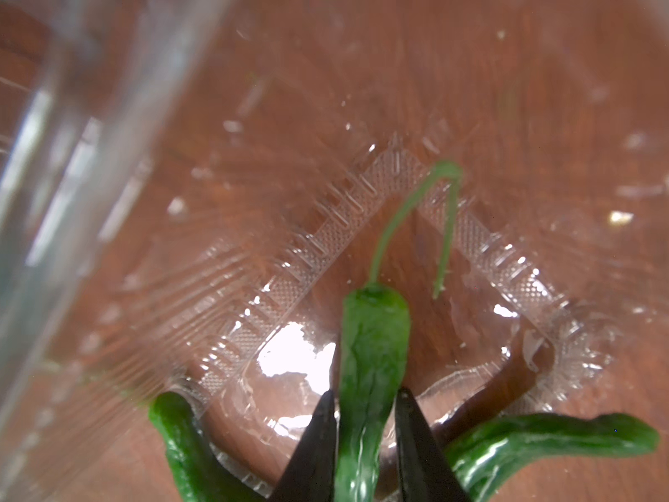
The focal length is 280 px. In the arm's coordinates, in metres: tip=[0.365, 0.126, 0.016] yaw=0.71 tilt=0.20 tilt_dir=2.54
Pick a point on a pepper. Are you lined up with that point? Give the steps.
Pepper: at (509, 441)
Spot straight below the gripper: (375, 409)
Gap right in the picture ≈ 0.043 m
Gap up in the picture ≈ -0.004 m
Picture right, in the arm's axes = (cos(yaw), sin(yaw)) = (cos(0.71), sin(0.71)) = (0.758, 0.652)
Picture up, in the arm's axes = (-sin(yaw), cos(yaw)) = (-0.652, 0.758)
Move = gap right × picture right + gap up × picture up = 0.043 × (0.758, 0.652) + (-0.004) × (-0.652, 0.758) = (0.035, 0.025) m
Target = tip + move = (0.365, 0.126) + (0.035, 0.025) = (0.400, 0.151) m
Distance to move = √(0.035² + 0.025²) = 0.043 m
Lined up (within 0.02 m)? 0.043 ≥ 0.02, so no
